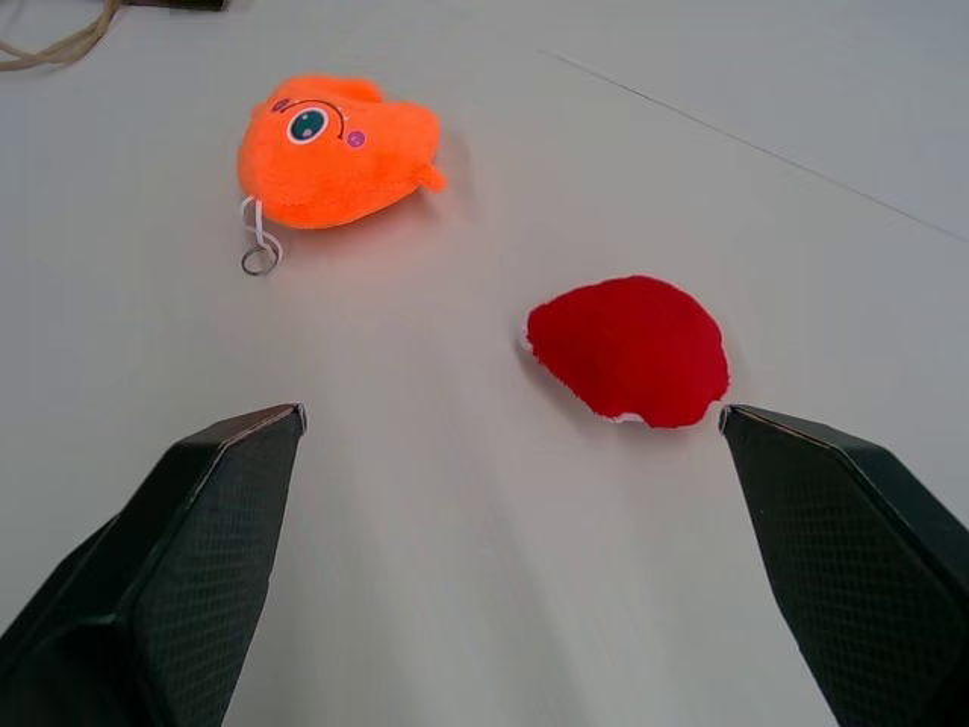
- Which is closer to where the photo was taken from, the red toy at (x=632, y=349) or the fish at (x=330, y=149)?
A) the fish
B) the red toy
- B) the red toy
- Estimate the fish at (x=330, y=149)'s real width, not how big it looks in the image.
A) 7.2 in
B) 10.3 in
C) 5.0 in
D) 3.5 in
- D) 3.5 in
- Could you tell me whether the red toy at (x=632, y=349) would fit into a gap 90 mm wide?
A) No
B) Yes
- B) Yes
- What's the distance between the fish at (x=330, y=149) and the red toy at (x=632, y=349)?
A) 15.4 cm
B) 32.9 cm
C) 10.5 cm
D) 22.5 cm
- A) 15.4 cm
